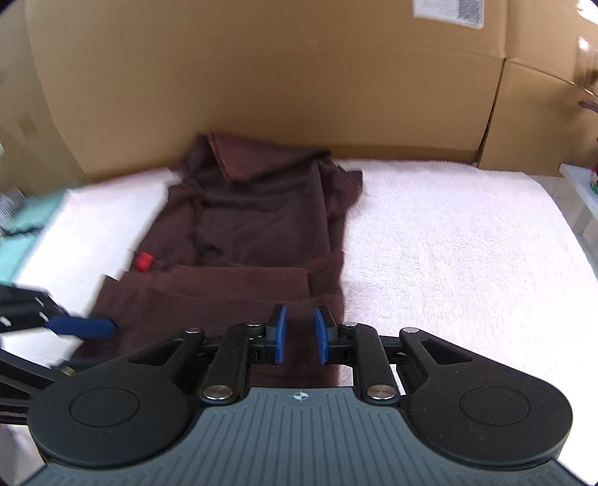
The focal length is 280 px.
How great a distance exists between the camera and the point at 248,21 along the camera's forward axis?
0.215 m

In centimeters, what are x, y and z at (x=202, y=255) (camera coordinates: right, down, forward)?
(-9.0, 0.6, 23.5)

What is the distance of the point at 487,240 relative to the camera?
22.7 centimetres

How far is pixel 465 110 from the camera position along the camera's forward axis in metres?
0.273

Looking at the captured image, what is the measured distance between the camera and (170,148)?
35.5 centimetres

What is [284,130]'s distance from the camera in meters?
0.330

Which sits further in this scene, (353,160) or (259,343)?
(353,160)

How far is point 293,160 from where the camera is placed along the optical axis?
1.017 feet

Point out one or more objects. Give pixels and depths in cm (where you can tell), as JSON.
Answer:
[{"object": "garment", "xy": [254, 224], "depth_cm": 26.7}, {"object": "teal cloth", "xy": [26, 224]}]

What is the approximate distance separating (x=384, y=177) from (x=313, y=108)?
0.391 ft

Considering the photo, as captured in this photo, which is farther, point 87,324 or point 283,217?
point 283,217

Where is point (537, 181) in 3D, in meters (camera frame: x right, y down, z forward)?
(0.362, -0.105, 0.309)

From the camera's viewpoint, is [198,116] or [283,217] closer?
[283,217]

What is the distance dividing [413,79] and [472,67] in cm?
7.8

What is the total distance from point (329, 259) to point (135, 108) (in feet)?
1.092

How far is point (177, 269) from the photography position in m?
0.203

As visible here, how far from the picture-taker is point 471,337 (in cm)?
16.7

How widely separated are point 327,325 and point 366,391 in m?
0.049
